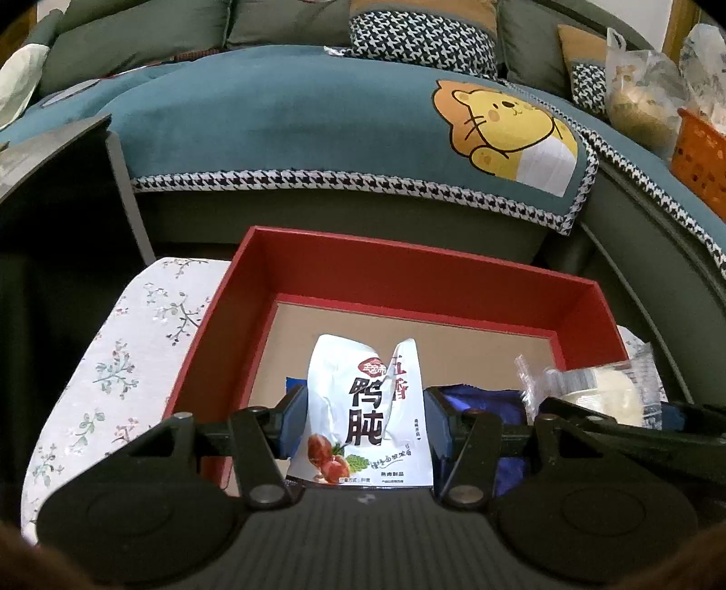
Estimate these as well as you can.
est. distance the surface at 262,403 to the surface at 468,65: 74.4cm
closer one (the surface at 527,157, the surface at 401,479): The surface at 401,479
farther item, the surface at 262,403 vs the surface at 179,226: The surface at 179,226
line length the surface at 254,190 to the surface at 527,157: 36.6cm
